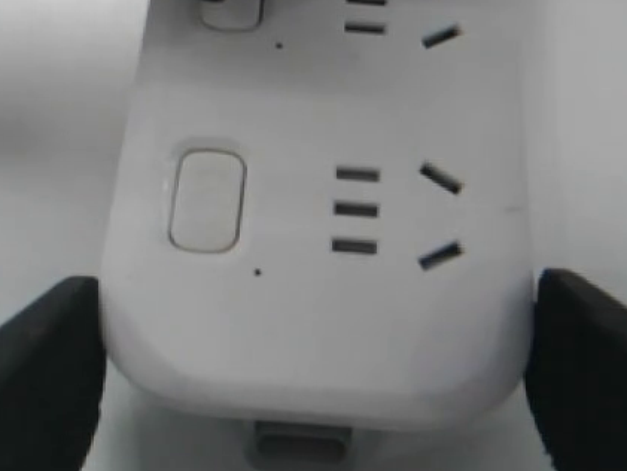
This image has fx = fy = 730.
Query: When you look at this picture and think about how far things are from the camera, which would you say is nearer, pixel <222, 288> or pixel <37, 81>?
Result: Pixel <222, 288>
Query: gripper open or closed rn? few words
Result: open, fingers wide apart
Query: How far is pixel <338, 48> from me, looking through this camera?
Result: About 11.6cm
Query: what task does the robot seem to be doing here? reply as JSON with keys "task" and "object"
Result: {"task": "grasping or positioning around the object", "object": "white power strip"}
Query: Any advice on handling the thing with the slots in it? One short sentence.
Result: Hold it by the sides of its casing and keep the fingertips off the button and out of the slots.
